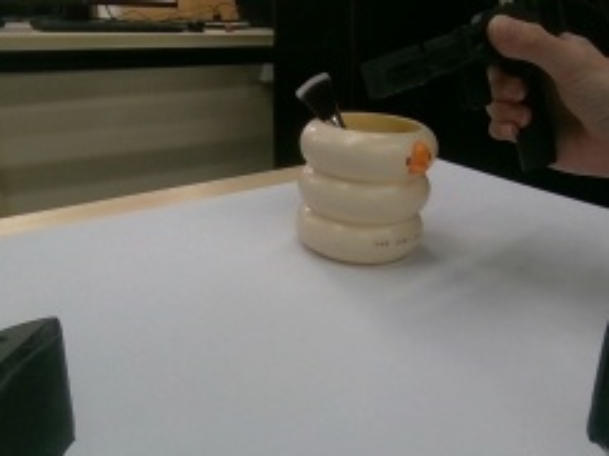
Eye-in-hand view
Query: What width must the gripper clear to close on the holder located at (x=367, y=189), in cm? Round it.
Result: I'd say 10 cm.
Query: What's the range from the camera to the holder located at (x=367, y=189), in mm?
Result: Around 388 mm.
